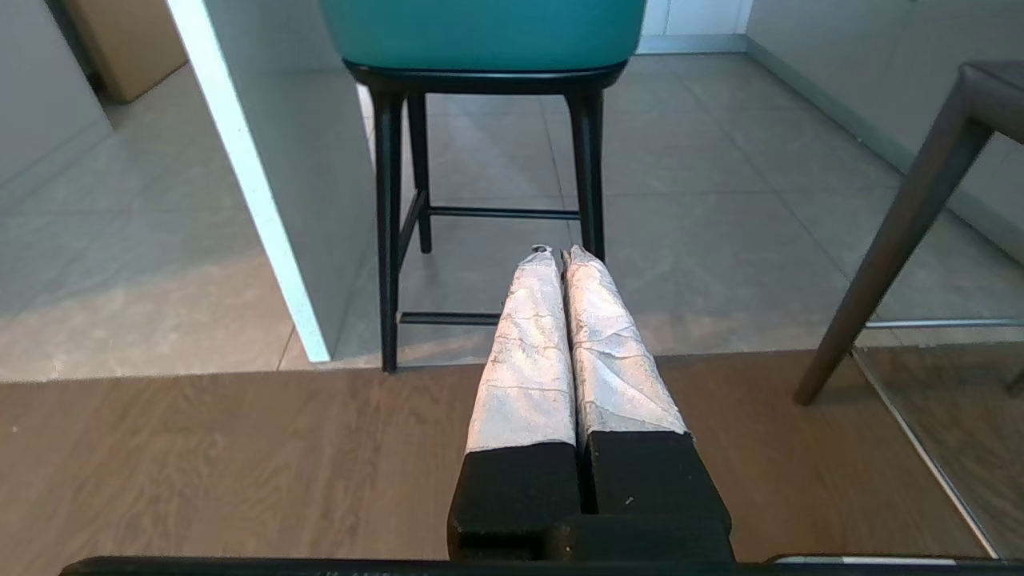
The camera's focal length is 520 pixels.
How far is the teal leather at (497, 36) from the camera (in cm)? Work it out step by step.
Real span ≈ 35.4 cm
Opposite edges: (331, 36), (638, 36)
Span in pixels = 638 - 331 = 307 px
Distance = focal length × real span / span in pixels = 520 × 35.4 / 307 = 60.0 cm
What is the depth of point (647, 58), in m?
2.340
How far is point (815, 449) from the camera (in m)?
0.838
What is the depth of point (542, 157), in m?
1.625
